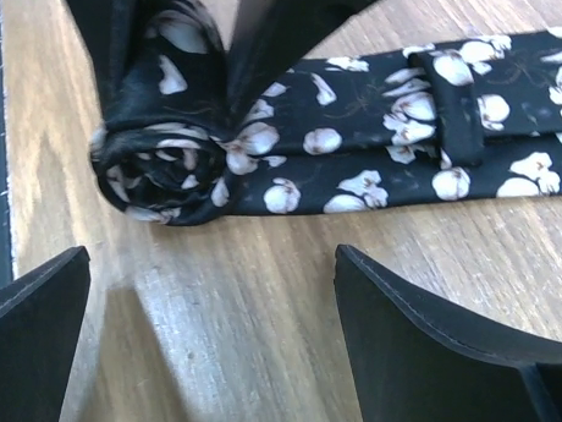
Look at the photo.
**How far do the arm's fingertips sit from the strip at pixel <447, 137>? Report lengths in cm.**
8.3

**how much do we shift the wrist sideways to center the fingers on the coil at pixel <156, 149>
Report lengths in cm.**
left: 1.4

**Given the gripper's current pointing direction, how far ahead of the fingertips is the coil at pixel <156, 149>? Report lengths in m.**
0.014

